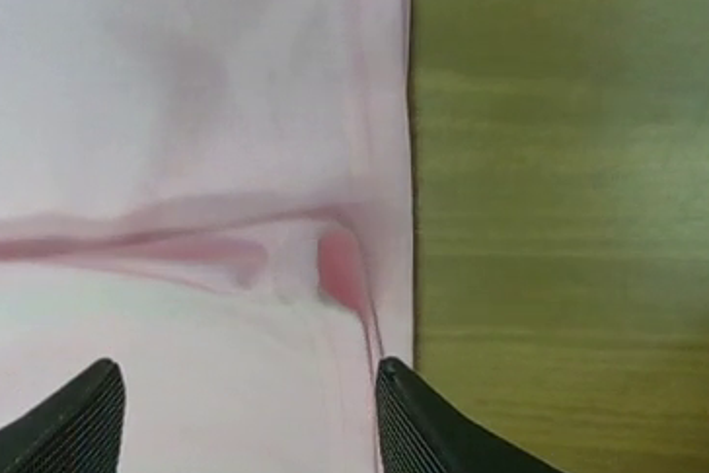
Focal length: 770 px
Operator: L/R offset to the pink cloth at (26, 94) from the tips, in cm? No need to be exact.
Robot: 7 cm left.
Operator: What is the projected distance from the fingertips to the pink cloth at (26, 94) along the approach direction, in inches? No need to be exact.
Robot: I'd say 4 in.
